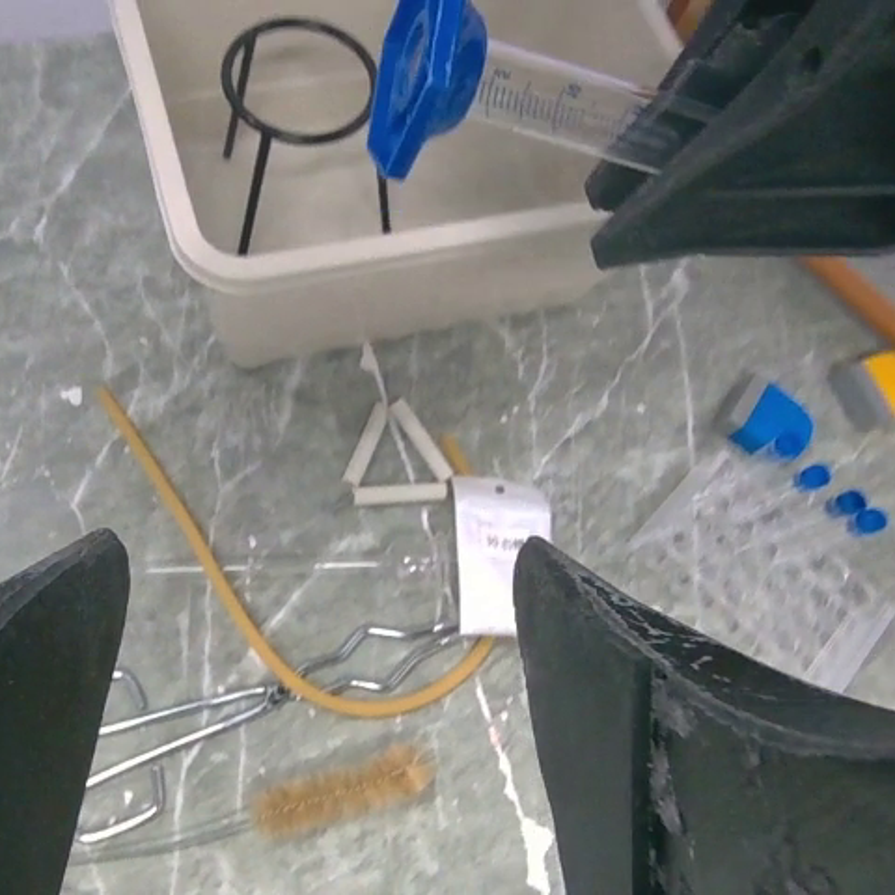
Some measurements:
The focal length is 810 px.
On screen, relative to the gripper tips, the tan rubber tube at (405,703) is lower.
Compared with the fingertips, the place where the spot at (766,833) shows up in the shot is lower.
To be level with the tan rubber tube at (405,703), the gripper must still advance 9cm.
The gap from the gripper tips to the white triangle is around 32cm.
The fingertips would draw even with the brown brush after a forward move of 4cm.
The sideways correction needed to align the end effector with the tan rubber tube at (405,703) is 3cm to the right.
